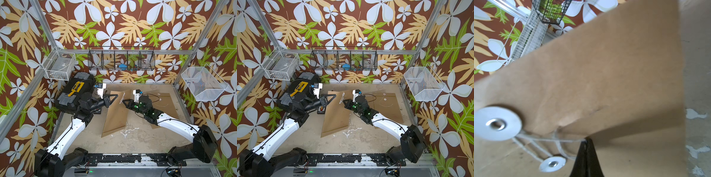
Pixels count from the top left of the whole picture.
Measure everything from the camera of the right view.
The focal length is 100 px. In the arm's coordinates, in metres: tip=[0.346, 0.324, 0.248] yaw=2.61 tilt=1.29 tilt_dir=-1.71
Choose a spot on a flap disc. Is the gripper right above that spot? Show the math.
Flap disc: pixel (495, 123)
Going straight down, the gripper lands at: (586, 144)
Gap right in the picture ≈ -0.003 m
Gap up in the picture ≈ 0.005 m
Picture right, in the arm's axes = (cos(yaw), sin(yaw)) = (cos(2.61), sin(2.61)) = (-0.862, 0.507)
Picture up, in the arm's axes = (-sin(yaw), cos(yaw)) = (-0.507, -0.862)
Move = gap right · picture right + gap up · picture up = -0.003 · (-0.862, 0.507) + 0.005 · (-0.507, -0.862) = (0.000, -0.006) m
Goal = tip + move = (0.346, 0.324) + (0.000, -0.006) = (0.346, 0.318) m
Distance to move = √(0.000² + (-0.006)²) = 0.006 m
Lined up (within 0.02 m)? 0.006 < 0.02, so yes
